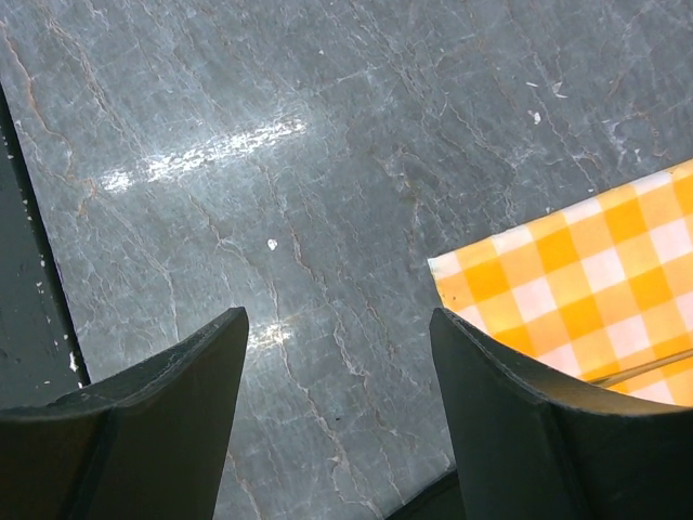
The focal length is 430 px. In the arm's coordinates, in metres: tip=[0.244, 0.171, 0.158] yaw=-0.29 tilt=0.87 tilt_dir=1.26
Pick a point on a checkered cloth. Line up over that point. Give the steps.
Checkered cloth: at (583, 287)
Where the gripper would land: (335, 291)
Error right in the image: about 0.169 m
Error up in the image: about 0.003 m
Image right, in the arm's axes = (cos(yaw), sin(yaw)) = (cos(-0.29), sin(-0.29)) = (0.958, -0.286)
Image up, in the arm's axes = (-sin(yaw), cos(yaw)) = (0.286, 0.958)
Move = error right * image right + error up * image up = 0.169 * (0.958, -0.286) + 0.003 * (0.286, 0.958) = (0.163, -0.045) m
New position = tip + move = (0.244, 0.171) + (0.163, -0.045) = (0.407, 0.126) m
Length of the move = sqrt(0.163^2 + (-0.045)^2) = 0.169 m
Lined up already (within 0.02 m)? 0.169 >= 0.02, so no
